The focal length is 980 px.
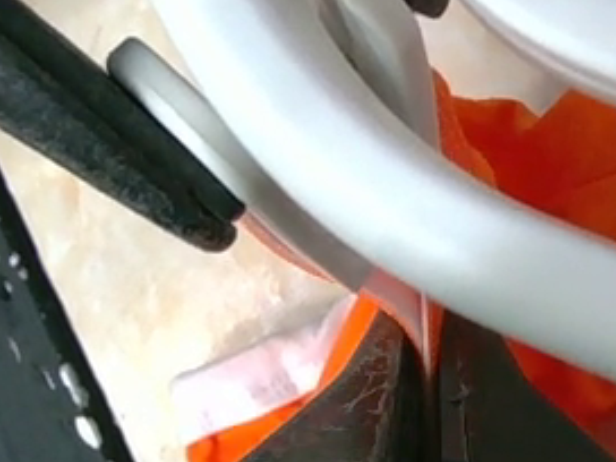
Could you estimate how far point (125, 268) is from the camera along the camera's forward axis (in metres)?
0.310

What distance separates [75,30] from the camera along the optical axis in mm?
321

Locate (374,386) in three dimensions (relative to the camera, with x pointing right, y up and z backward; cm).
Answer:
(0.7, -1.6, -10.5)

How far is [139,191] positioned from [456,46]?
17.1cm

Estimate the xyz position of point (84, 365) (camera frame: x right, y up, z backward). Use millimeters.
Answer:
(-68, -42, -325)

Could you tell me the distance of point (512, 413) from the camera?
0.312ft

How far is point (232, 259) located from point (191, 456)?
0.053 metres

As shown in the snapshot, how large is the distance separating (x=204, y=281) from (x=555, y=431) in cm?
20.3

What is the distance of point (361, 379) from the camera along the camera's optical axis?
0.108 m

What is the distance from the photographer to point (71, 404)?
1.075ft

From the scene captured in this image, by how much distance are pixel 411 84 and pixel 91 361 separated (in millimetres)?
265

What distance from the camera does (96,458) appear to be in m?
0.321

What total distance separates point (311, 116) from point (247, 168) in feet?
0.061

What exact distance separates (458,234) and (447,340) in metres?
0.072

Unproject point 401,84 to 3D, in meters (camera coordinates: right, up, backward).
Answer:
(0.007, 0.011, -0.072)

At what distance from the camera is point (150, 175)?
6.8 cm

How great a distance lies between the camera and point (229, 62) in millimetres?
51

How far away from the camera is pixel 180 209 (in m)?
0.070
